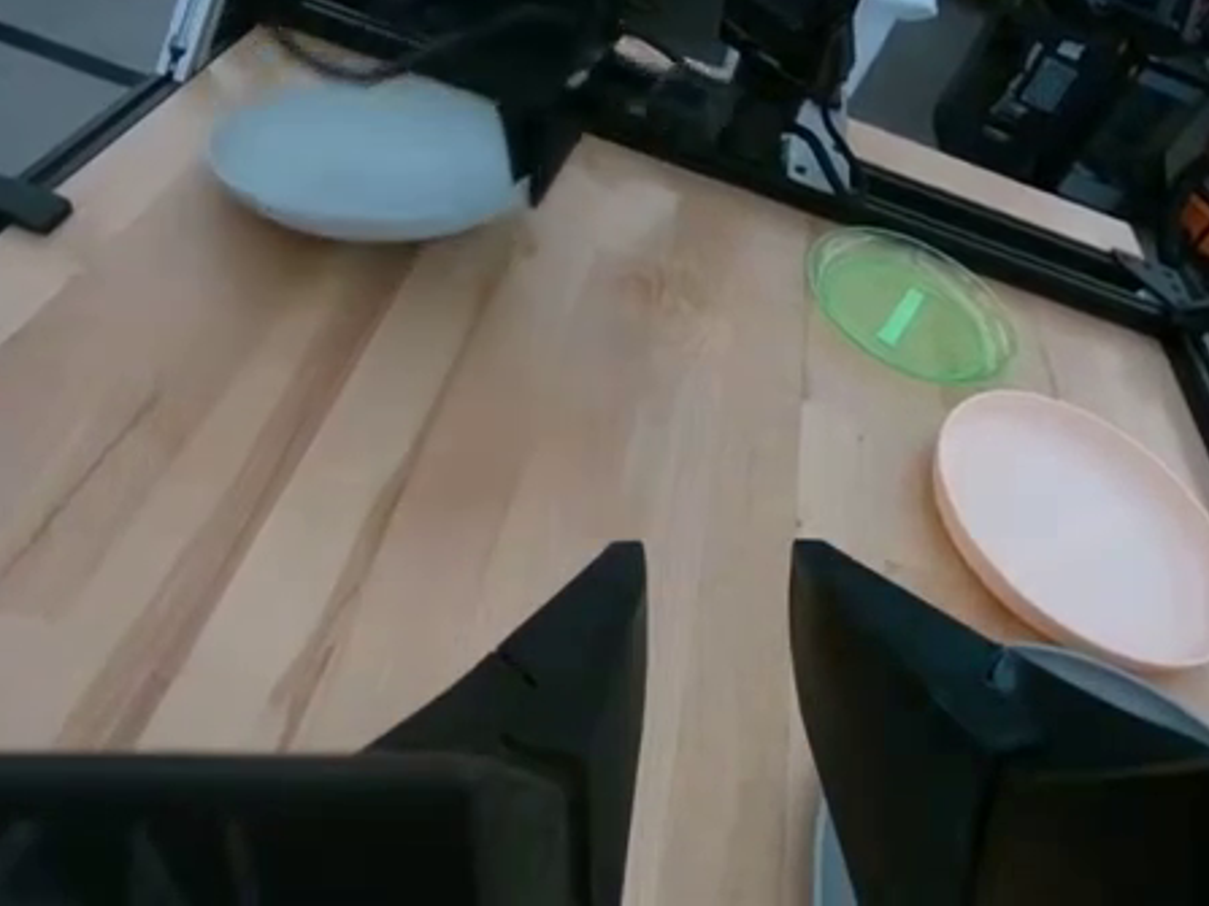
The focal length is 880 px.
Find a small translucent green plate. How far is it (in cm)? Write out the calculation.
Position in the image: (904, 298)
Edges: (810, 257), (1014, 358)
Size in pixels = sqrt((1014 - 810)^2 + (358 - 257)^2) = 228 px
Real size ≈ 15.6 cm
Depth = focal length * real size / size in pixels = 880 * 15.6 / 228 = 60.2 cm
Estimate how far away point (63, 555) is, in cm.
32.5
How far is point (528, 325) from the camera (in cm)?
48.3
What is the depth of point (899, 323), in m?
0.59
